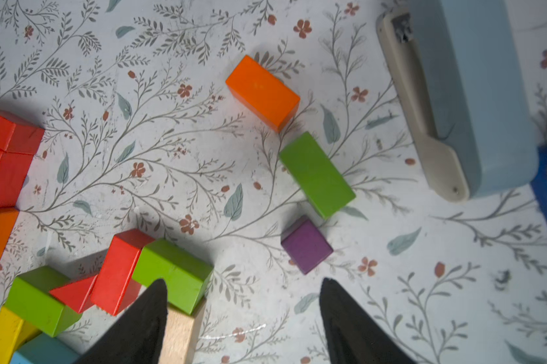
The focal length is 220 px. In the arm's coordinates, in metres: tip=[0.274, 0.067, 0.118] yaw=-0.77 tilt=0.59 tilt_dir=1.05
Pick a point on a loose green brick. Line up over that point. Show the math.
Loose green brick: at (317, 173)
Going straight down, the gripper lands at: (266, 239)
Error right in the image: about 0.042 m
Error up in the image: about 0.055 m
Image right, in the arm's axes = (cos(yaw), sin(yaw)) = (cos(-0.77), sin(-0.77)) = (0.718, -0.696)
Image up, in the arm's axes = (-sin(yaw), cos(yaw)) = (0.696, 0.718)
Move = error right * image right + error up * image up = 0.042 * (0.718, -0.696) + 0.055 * (0.696, 0.718) = (0.068, 0.010) m
Target = tip + move = (0.274, 0.067) + (0.068, 0.010) = (0.342, 0.077) m
Distance to move = sqrt(0.068^2 + 0.010^2) = 0.069 m
Lined up already (within 0.02 m)? 0.069 >= 0.02, so no
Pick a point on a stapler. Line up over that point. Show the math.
Stapler: at (466, 87)
Going straight down, the gripper lands at: (266, 239)
Error right in the image: about 0.128 m
Error up in the image: about 0.102 m
Image right, in the arm's axes = (cos(yaw), sin(yaw)) = (cos(-0.77), sin(-0.77)) = (0.718, -0.696)
Image up, in the arm's axes = (-sin(yaw), cos(yaw)) = (0.696, 0.718)
Move = error right * image right + error up * image up = 0.128 * (0.718, -0.696) + 0.102 * (0.696, 0.718) = (0.163, -0.016) m
Target = tip + move = (0.274, 0.067) + (0.163, -0.016) = (0.437, 0.051) m
Distance to move = sqrt(0.163^2 + (-0.016)^2) = 0.164 m
Lined up already (within 0.02 m)? 0.164 >= 0.02, so no
